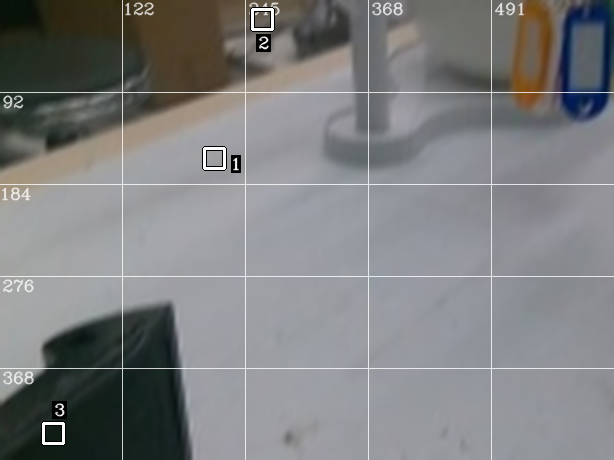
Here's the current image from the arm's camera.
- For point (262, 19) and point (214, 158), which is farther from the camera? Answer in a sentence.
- Between point (262, 19) and point (214, 158), the one lying at greater depth is point (262, 19).
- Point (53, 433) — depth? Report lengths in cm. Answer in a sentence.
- The camera sees point (53, 433) at a depth of 6.9 cm.
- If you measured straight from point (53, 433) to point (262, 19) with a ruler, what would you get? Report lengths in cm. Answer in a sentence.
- The vector from point (53, 433) to point (262, 19) has a length of 293.5 cm.
